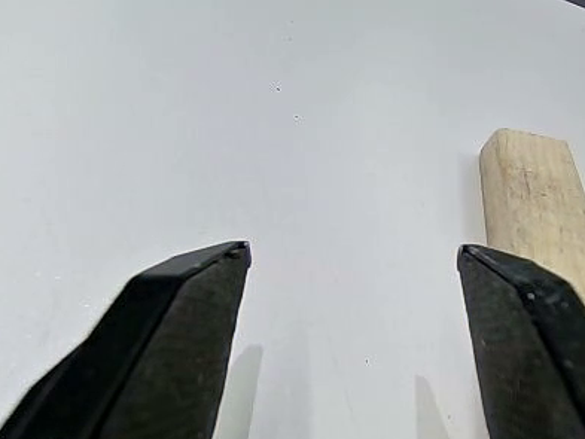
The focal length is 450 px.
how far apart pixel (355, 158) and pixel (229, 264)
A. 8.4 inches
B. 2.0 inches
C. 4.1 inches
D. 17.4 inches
C.
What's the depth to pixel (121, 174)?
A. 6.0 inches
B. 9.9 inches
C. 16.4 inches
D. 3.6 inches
A.
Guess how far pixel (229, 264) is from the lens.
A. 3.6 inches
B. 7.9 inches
A.
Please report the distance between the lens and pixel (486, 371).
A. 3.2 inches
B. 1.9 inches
A.
